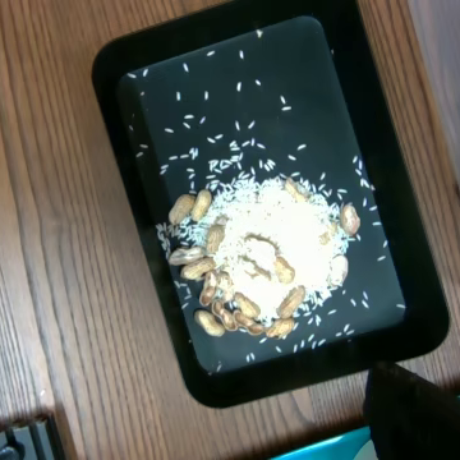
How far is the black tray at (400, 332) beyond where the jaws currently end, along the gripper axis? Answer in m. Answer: 0.177
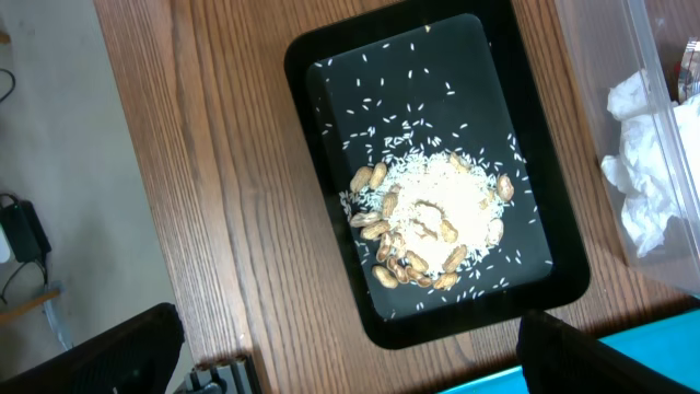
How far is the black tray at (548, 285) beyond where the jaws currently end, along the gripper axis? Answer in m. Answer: 0.177
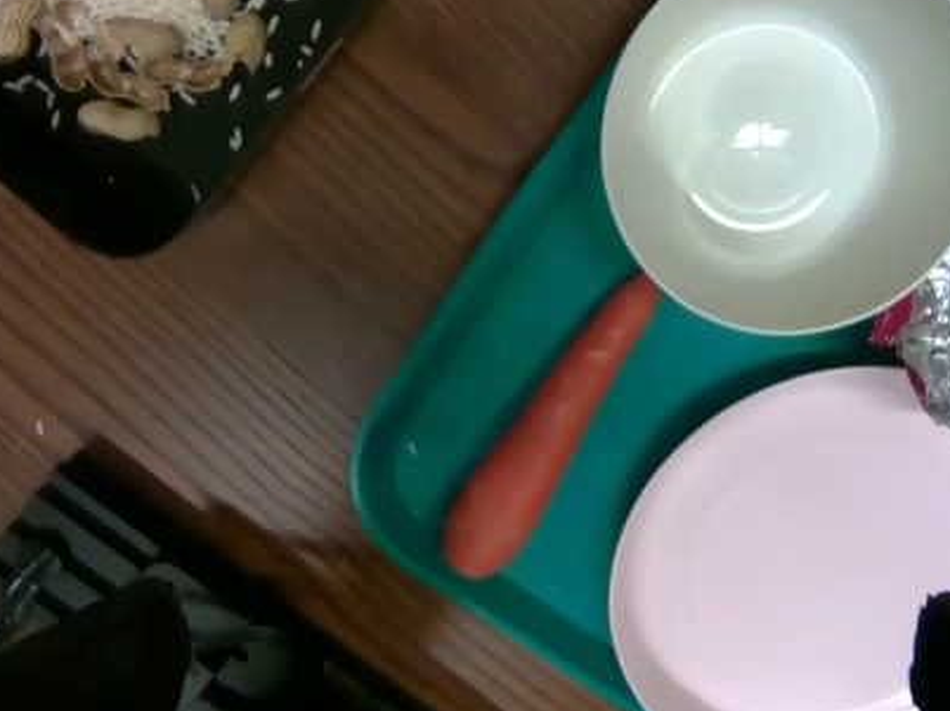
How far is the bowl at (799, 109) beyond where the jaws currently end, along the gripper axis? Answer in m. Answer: 0.211
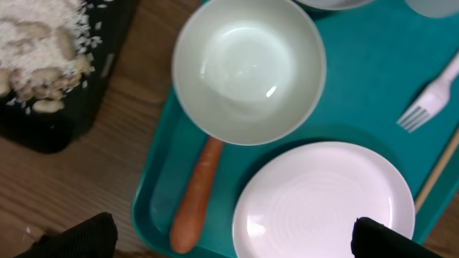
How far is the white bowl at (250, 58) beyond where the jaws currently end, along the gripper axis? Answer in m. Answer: 0.173
